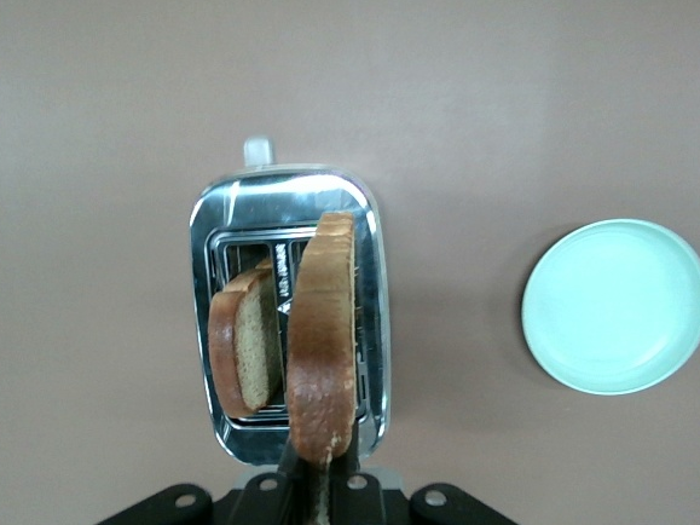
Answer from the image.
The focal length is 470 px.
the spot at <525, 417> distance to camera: 55.3 cm
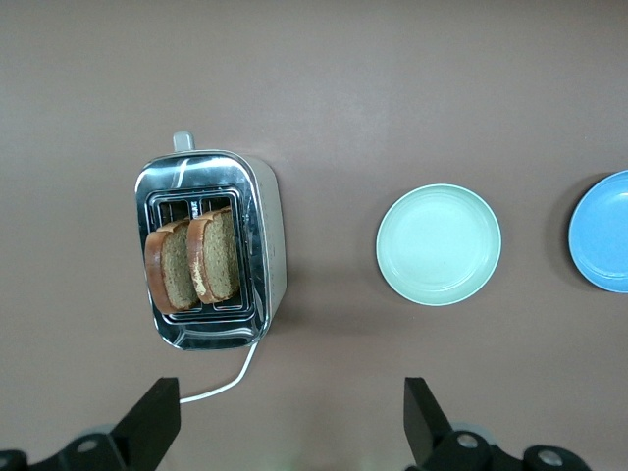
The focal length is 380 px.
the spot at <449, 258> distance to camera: 62.2 cm
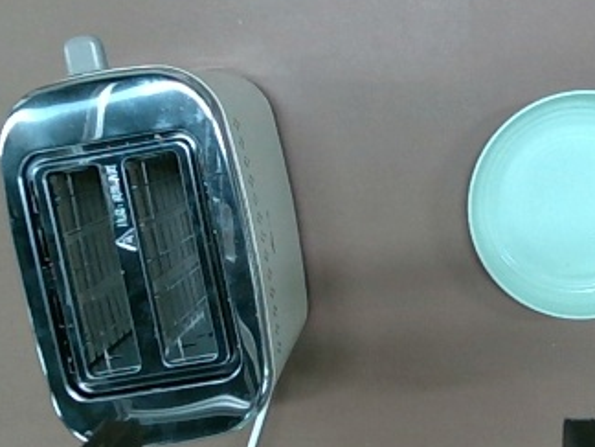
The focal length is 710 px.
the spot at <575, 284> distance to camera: 60.7 cm
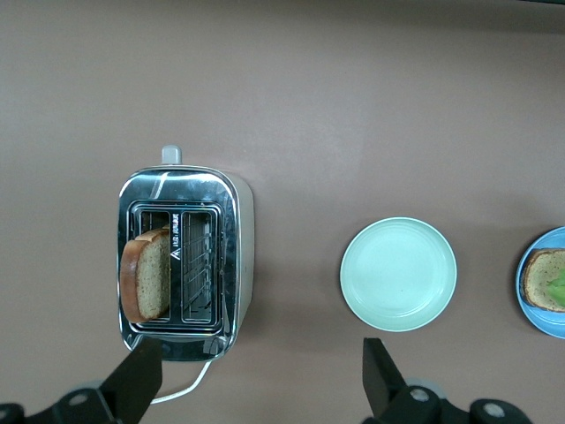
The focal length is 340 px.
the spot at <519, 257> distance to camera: 59.1 cm
